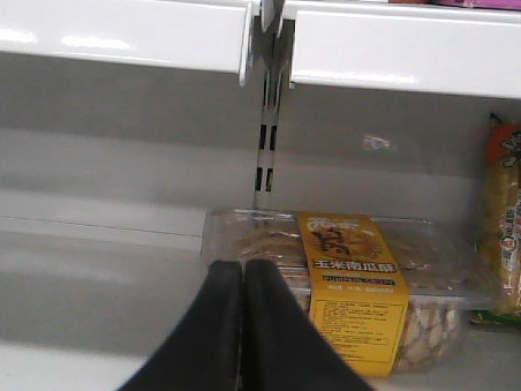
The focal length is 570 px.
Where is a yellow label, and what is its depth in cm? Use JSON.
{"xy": [359, 301], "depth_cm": 43.0}
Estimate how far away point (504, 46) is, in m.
0.218
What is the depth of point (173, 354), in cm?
8.1
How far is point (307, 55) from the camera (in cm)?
22.1
